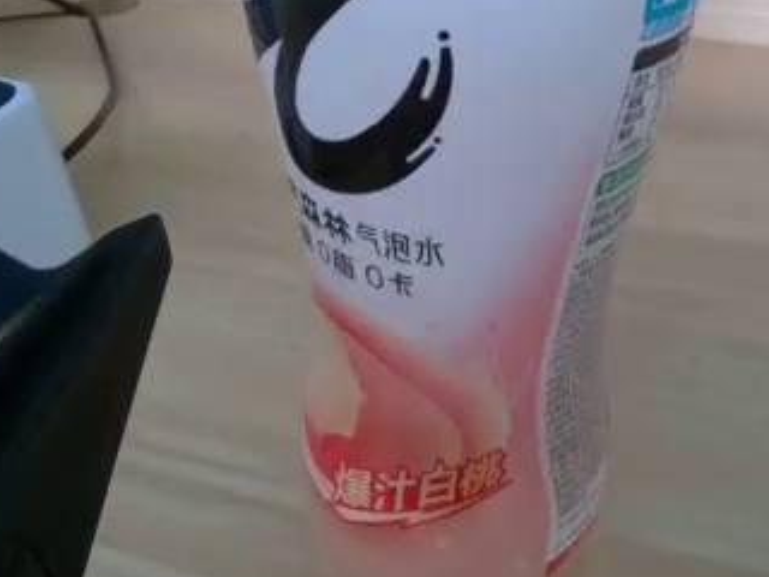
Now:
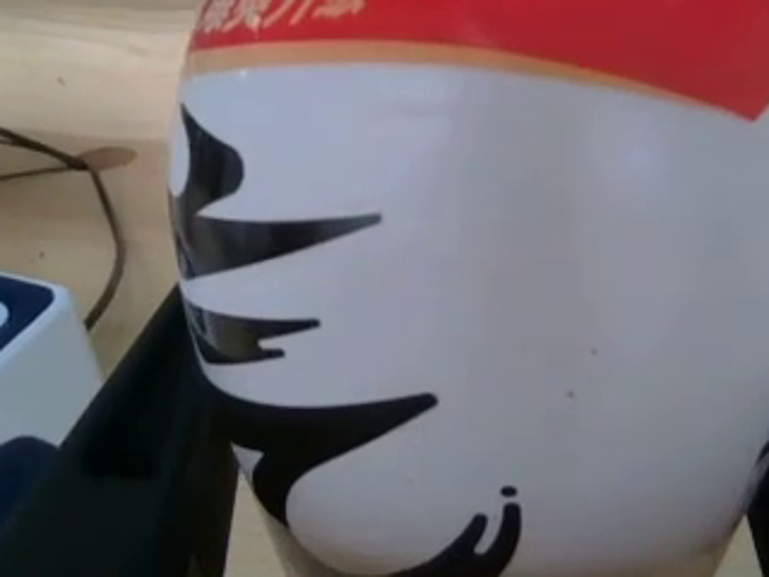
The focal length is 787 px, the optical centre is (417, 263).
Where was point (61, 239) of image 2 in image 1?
[51, 79]
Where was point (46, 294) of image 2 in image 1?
[8, 89]
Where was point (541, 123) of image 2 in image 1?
out of view
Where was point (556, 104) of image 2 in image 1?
out of view
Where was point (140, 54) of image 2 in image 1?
out of view
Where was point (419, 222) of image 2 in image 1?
out of view
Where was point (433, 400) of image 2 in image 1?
moved
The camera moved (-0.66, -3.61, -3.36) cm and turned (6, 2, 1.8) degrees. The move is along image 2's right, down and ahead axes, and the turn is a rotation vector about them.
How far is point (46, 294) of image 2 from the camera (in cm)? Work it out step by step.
Match in image 1: (8, 89)
Lens distortion: small
Corrected for the turn = (8, 89) rotated by (-6, -2, -1.8) degrees = (-24, 185)
Disparity in y = 185 - 294 = -109 px
Pixels from centre = 185 - 263 = -78 px
Depth = (focal length · move down - pixels from centre · move ahead) / disparity = (787 · (-3.61) - (-78) · (-3.36)) / (-109) = (-2841.07 - 262.08) / (-109) = -3103.15 / (-109) = 28.5 cm
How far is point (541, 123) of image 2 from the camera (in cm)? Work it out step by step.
Match in image 1: out of view, so can't triangulate
Depth by eye ≈ 6.2 cm
